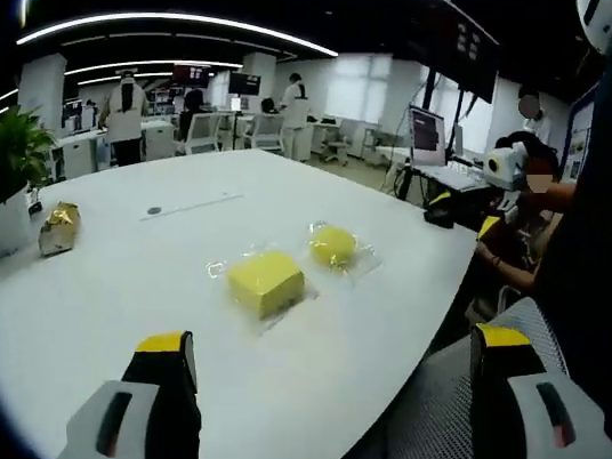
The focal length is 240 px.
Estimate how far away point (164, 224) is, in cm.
43.1
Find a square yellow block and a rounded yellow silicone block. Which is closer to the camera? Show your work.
Square yellow block: pixel (266, 283), depth ≈ 29.2 cm
Rounded yellow silicone block: pixel (332, 243), depth ≈ 41.4 cm
Depths: 29.2 < 41.4
Closer to the camera: square yellow block
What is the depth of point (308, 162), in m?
4.450
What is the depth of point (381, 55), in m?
4.325
